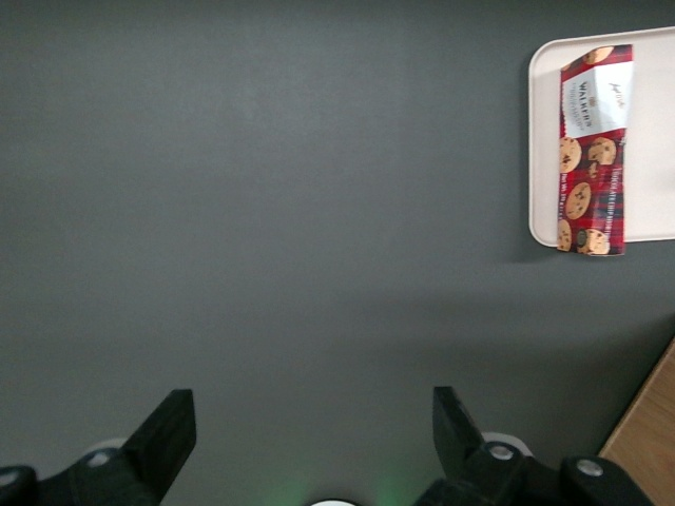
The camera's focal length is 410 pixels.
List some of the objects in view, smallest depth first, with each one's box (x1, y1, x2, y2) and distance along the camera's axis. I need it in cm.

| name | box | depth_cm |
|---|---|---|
| red cookie package | [557, 44, 633, 256] | 45.7 |
| white plastic tray | [529, 27, 675, 247] | 53.5 |

